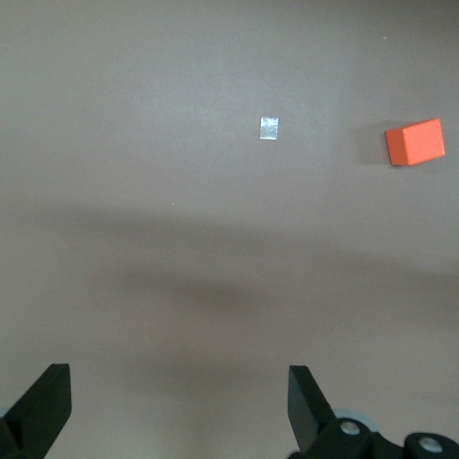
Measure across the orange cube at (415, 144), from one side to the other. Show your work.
Physical size ≈ 5.1 cm
Opposite edges: (412, 124), (419, 162)
Size in the image = √((419 − 412)² + (162 − 124)²) = 39 px
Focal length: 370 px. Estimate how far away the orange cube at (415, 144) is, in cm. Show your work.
Distance = focal length × physical size ÷ size in the image = 370 × 5.1 ÷ 39 = 48.4 cm
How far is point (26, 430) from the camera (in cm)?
11.4
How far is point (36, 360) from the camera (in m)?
0.59
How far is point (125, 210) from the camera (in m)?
0.54
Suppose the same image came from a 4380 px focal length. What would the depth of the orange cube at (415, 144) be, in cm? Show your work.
Distance = focal length × physical size ÷ size in the image = 4380 × 5.1 ÷ 39 = 572.8 cm
